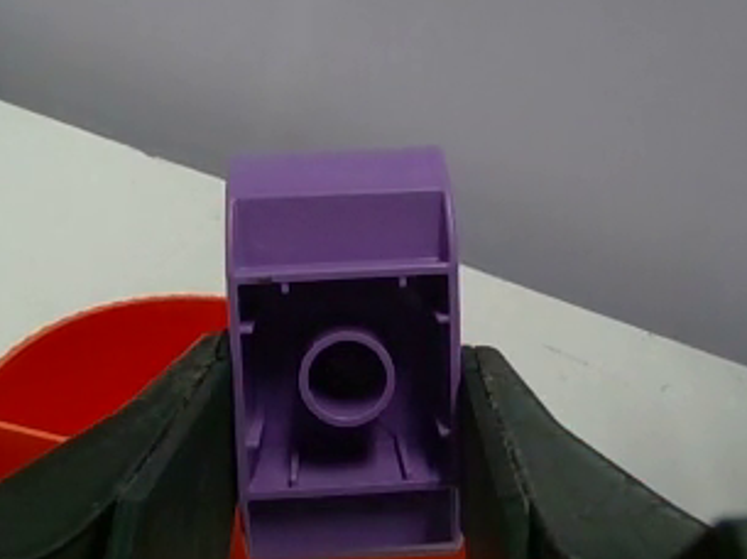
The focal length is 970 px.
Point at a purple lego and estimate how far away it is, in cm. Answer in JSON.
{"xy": [339, 236], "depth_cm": 12.9}
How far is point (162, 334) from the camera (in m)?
0.279
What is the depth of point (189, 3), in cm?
54.7
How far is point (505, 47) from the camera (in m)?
0.544
